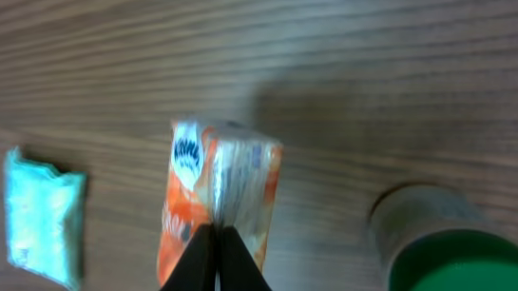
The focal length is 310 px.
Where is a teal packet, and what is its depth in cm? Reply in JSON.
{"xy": [45, 191], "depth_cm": 26.2}
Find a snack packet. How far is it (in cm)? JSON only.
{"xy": [224, 165], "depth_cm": 9.0}
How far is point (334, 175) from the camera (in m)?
0.21
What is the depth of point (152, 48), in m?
0.23
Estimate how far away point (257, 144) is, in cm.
9.4
